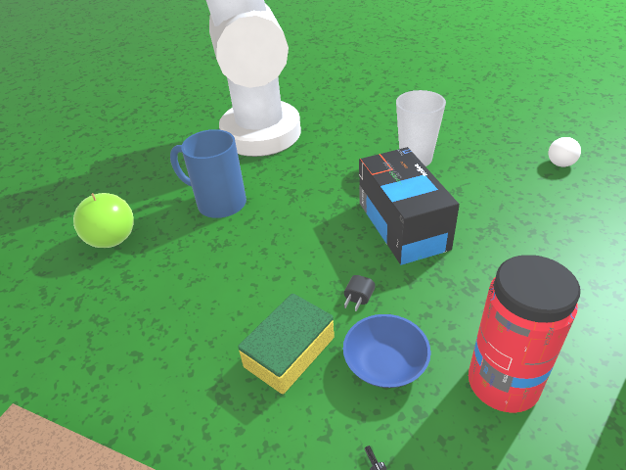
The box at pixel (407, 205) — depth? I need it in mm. Approx. 594 millimetres
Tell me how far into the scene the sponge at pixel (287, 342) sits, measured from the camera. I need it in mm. Approx. 507 millimetres
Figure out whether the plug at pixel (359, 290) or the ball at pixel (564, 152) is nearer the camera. The plug
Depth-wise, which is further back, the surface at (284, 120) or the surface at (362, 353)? The surface at (284, 120)
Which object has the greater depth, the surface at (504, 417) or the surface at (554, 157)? The surface at (554, 157)
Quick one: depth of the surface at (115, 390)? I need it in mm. Approx. 522 millimetres
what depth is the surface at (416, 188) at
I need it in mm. Approx. 616 millimetres
